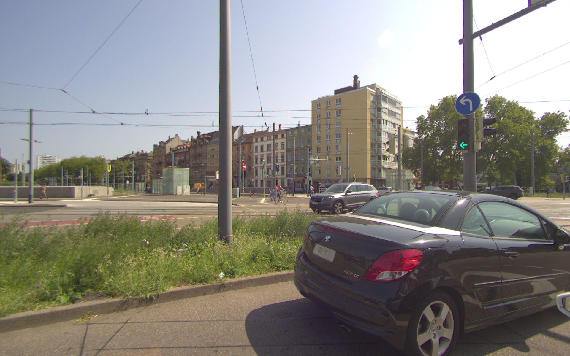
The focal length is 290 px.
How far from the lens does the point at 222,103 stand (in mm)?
6015

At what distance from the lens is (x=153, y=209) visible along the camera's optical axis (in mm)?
17115

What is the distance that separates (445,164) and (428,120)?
1195 centimetres

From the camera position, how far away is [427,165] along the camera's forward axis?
61117 mm

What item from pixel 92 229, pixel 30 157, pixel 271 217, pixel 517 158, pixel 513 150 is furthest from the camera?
pixel 517 158

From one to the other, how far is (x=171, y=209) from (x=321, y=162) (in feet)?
193

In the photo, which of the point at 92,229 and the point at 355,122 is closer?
the point at 92,229

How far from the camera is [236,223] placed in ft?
24.5

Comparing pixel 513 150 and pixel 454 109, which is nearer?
pixel 454 109

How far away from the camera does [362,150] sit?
6518 centimetres

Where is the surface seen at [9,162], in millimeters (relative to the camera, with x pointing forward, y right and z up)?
(24255, -23048, 1404)

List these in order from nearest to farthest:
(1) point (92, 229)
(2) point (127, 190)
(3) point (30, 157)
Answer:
1. (1) point (92, 229)
2. (3) point (30, 157)
3. (2) point (127, 190)

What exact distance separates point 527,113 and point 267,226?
81.4 m

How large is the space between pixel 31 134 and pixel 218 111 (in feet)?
83.5

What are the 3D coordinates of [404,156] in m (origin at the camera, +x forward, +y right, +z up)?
(63.28, 25.31, 4.92)

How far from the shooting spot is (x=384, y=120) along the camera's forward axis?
6966 centimetres

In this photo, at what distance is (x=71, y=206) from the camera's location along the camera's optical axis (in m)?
18.7

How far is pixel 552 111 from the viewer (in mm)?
62047

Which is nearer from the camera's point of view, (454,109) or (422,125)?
(454,109)

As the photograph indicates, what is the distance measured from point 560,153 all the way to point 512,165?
11.8 m

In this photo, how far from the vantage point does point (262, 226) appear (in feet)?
24.0

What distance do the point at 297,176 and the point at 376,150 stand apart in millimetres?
21749

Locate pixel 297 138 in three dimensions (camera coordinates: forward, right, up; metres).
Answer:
(78.84, 2.62, 10.91)
